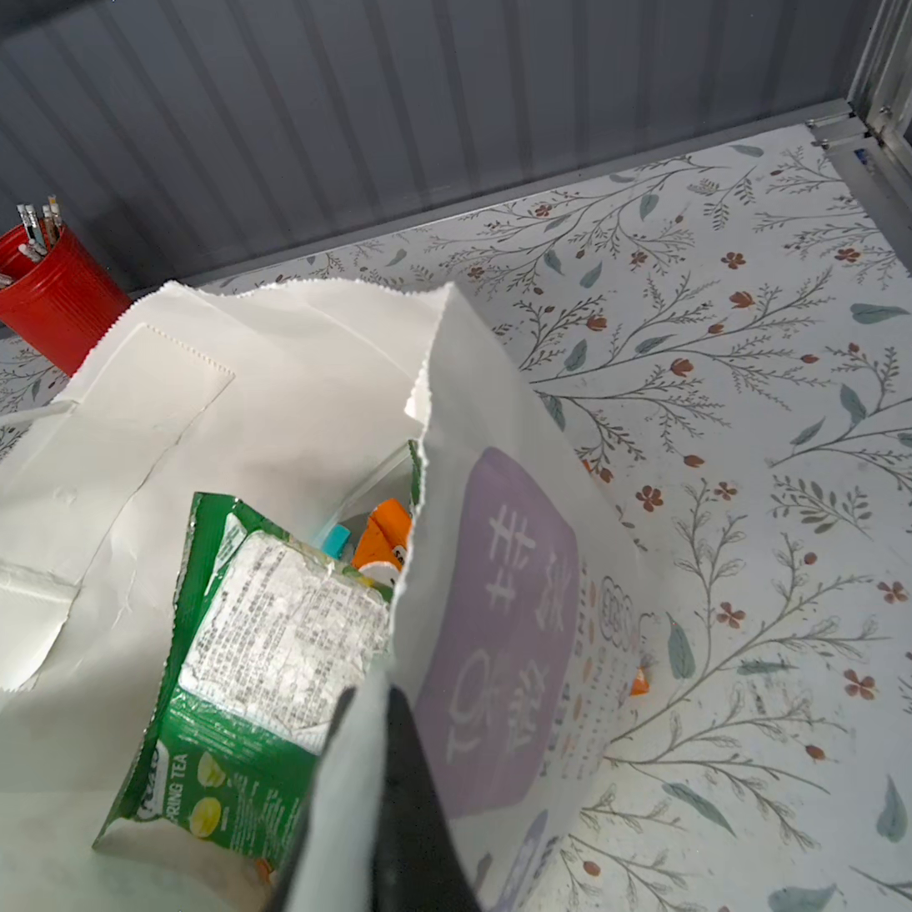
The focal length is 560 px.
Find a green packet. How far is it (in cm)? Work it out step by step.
Position in the image: (278, 638)
Edges: (208, 839), (298, 542)
Apparent span = √((298 - 208)² + (839 - 542)²) = 310 px
True span ≈ 11.3 cm
Distance = focal length · true span / apparent span = 560 · 11.3 / 310 = 20.4 cm
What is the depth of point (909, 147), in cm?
50.8
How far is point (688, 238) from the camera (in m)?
0.485
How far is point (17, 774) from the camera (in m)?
0.214
